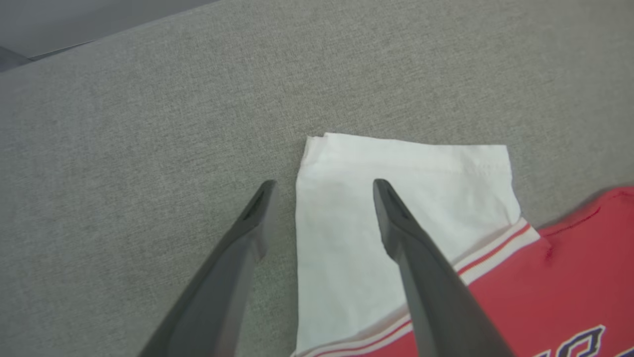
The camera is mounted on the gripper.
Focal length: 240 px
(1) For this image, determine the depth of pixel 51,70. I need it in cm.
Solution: 14.8
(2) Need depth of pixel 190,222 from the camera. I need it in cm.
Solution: 13.7
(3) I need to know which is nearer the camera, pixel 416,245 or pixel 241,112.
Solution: pixel 416,245
